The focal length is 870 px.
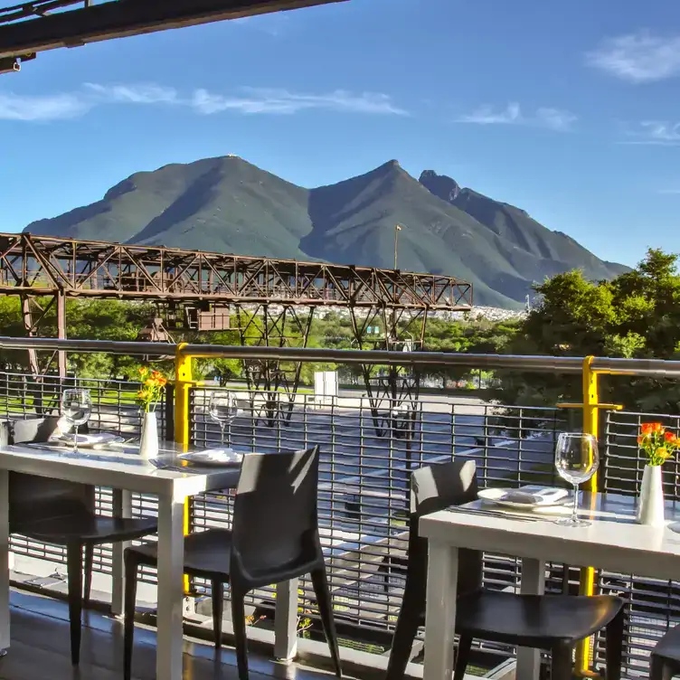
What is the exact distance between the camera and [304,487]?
3.04 meters

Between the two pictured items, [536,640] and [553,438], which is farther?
[553,438]

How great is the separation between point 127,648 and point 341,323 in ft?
228

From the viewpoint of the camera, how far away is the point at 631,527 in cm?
216

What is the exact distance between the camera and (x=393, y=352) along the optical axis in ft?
11.3

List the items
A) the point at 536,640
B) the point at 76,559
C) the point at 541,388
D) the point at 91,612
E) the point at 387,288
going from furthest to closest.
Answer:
the point at 387,288
the point at 541,388
the point at 91,612
the point at 76,559
the point at 536,640

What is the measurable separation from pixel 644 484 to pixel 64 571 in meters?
4.18

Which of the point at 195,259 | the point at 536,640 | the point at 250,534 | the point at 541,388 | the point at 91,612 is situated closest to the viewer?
the point at 536,640

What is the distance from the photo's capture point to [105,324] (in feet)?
172

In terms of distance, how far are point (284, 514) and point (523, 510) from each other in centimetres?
97

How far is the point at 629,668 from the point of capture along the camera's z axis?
9.88ft

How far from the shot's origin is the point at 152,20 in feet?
12.5

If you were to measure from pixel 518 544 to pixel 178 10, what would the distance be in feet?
9.08

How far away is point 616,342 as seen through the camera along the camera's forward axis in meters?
21.6

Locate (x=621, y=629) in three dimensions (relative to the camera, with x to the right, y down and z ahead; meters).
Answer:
(0.80, 0.83, 2.48)

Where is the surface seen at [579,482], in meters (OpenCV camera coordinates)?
(0.62, 0.37, 2.23)

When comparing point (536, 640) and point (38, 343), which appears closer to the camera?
point (536, 640)

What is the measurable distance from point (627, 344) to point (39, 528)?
779 inches

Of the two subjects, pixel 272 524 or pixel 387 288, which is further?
pixel 387 288

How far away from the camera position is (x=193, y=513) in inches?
163

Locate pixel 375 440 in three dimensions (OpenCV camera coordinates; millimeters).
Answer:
(155, 437, 3752)

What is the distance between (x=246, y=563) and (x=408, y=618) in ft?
2.09

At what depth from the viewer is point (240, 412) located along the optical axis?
3.50 meters
